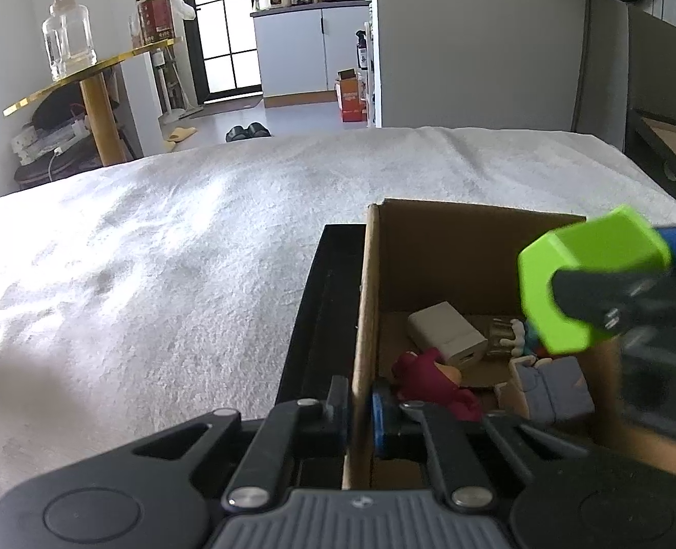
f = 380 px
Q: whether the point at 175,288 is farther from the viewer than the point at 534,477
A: Yes.
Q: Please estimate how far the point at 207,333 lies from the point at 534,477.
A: ~27.2 cm.
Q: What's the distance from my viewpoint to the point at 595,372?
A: ~18.7 cm.
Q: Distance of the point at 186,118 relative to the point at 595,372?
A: ~310.9 cm.
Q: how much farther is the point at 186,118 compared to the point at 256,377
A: ~241.3 cm.
